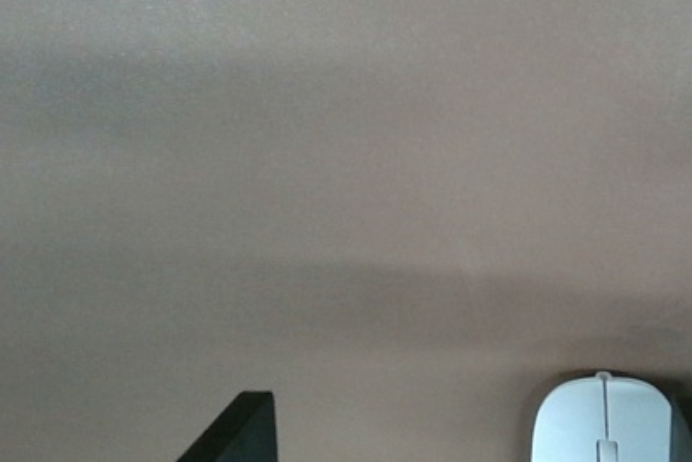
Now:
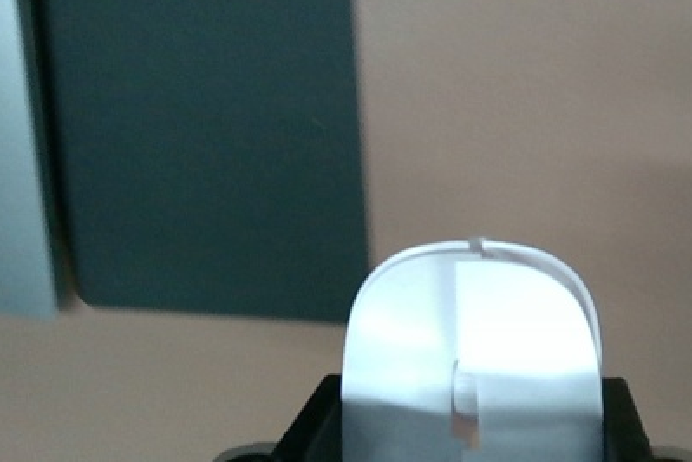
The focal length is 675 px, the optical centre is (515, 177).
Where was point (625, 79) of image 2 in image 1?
out of view
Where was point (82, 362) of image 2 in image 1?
out of view
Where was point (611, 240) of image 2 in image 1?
out of view
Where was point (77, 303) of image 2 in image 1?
out of view
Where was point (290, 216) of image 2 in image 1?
out of view
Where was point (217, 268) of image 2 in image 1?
out of view
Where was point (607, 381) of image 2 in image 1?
on the gripper
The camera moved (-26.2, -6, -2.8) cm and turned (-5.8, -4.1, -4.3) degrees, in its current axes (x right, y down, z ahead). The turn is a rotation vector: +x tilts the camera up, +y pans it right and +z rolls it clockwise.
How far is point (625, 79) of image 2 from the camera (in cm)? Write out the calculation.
Same point in image 1: out of view, so can't triangulate
Depth by eye ≈ 28.3 cm
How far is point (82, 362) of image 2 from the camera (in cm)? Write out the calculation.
Same point in image 1: out of view, so can't triangulate
Depth by eye ≈ 36.0 cm
